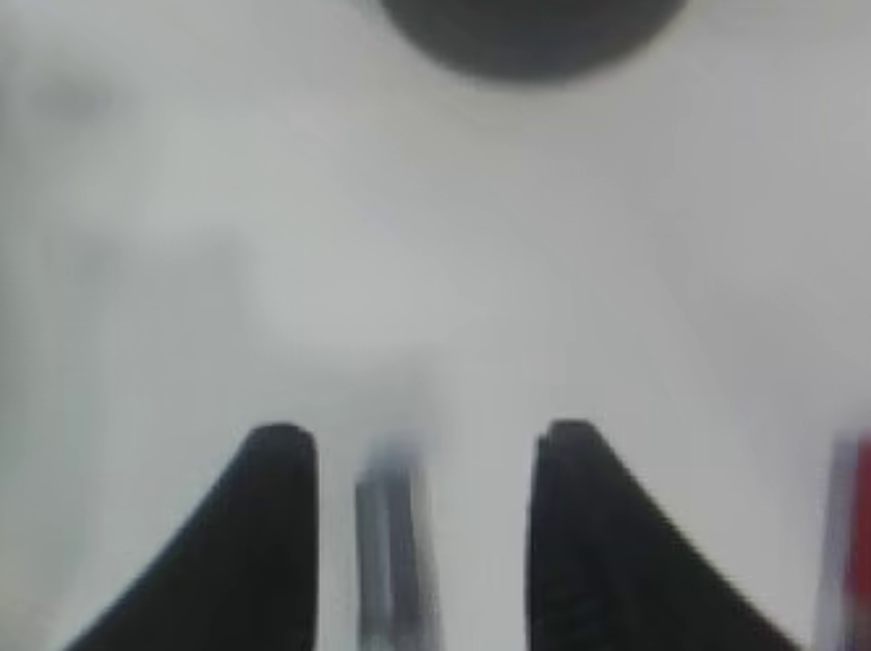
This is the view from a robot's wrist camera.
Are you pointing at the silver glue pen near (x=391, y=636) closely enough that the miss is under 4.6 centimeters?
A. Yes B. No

B

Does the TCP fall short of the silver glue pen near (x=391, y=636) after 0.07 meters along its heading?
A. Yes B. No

A

